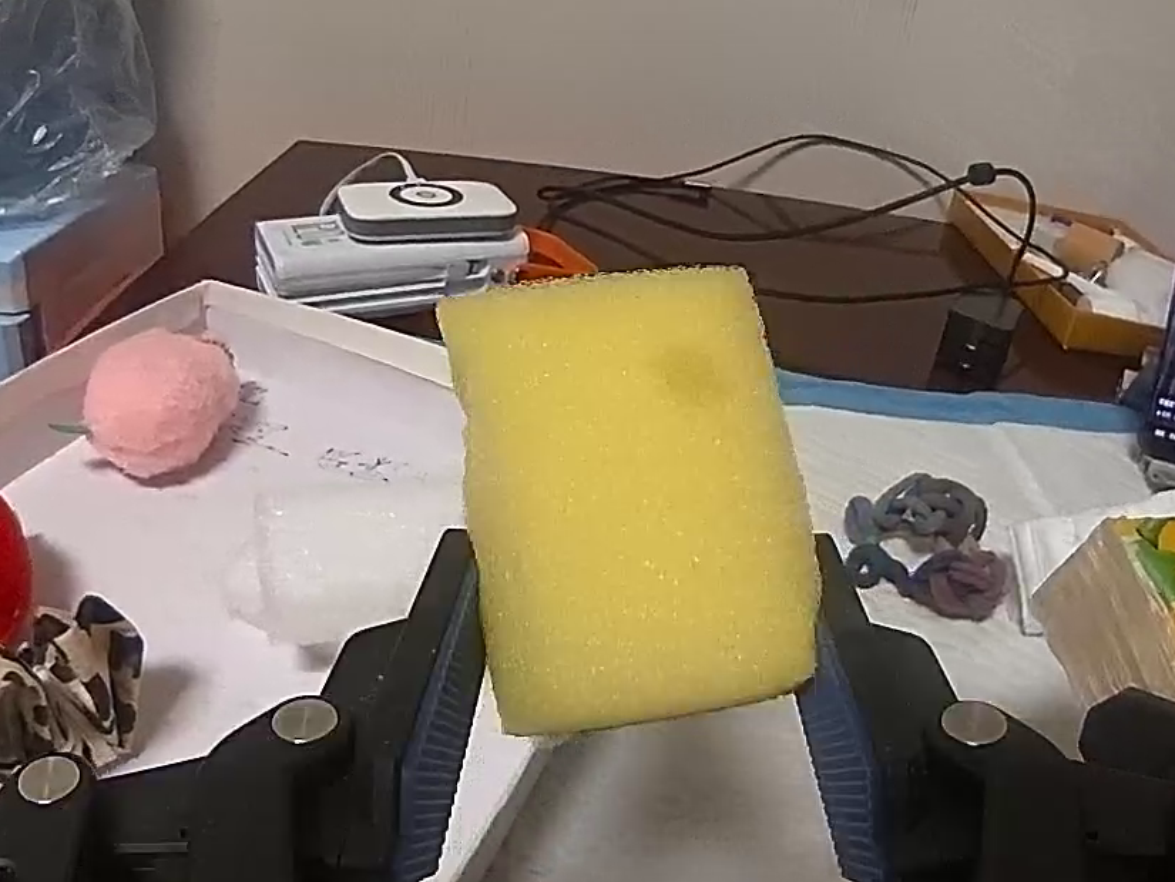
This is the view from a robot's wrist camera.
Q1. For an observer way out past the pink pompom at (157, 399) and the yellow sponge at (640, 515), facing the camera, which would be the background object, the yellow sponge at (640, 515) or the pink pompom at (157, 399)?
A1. the yellow sponge

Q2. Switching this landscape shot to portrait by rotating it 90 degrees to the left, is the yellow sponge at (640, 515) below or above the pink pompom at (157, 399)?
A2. above

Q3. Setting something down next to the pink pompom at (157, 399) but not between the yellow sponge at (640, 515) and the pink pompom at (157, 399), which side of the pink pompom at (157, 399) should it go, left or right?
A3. left

